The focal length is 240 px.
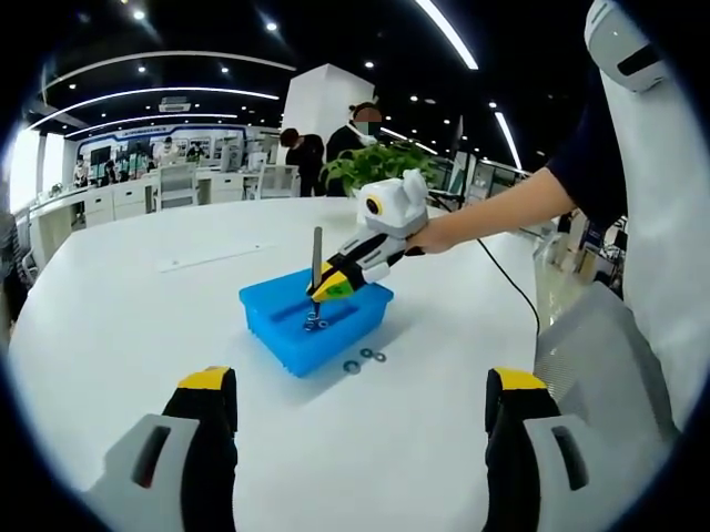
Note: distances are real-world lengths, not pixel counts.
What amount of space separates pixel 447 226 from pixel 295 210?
775mm

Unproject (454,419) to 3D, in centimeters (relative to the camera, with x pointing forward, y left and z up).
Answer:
(18.9, -9.8, -15.7)

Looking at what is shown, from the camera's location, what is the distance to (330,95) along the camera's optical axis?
2.730m

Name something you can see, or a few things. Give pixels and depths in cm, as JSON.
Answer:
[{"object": "table washers", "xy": [366, 353], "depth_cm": 27.1}, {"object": "container", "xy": [279, 316], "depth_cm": 30.0}]

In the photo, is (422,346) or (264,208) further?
(264,208)

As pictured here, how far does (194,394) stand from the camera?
64 millimetres

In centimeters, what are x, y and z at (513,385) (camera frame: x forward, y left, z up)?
(7.7, -6.8, -5.2)

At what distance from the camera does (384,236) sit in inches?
12.69

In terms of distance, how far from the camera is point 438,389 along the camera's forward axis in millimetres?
228

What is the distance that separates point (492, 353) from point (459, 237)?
180mm

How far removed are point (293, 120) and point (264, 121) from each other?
2.619 m

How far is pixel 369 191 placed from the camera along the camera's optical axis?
280mm

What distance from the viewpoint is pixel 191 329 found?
23.7 centimetres

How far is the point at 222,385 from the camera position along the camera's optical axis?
0.077m

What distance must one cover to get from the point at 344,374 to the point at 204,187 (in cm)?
277.1

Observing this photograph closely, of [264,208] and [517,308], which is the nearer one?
[517,308]

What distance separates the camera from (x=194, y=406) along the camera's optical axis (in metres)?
0.057

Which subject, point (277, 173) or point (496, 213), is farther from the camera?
point (277, 173)
